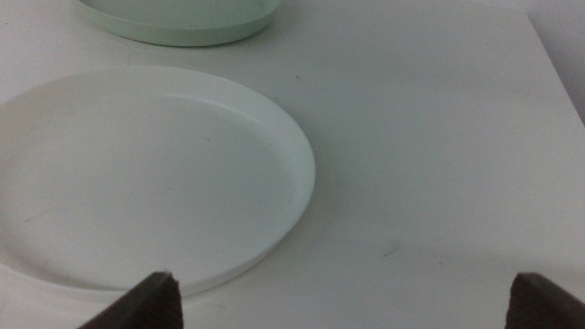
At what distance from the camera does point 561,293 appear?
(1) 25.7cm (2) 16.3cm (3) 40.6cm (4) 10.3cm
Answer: 4
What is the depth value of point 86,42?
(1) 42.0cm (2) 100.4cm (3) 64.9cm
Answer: 1
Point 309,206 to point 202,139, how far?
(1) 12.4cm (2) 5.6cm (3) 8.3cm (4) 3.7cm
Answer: 3
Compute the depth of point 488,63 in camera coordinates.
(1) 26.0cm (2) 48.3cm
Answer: 2
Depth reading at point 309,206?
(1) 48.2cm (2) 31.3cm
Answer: 2
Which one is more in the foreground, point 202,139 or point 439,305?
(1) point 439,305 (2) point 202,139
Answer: 1
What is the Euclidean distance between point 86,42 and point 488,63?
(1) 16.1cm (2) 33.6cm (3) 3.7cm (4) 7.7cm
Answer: 2
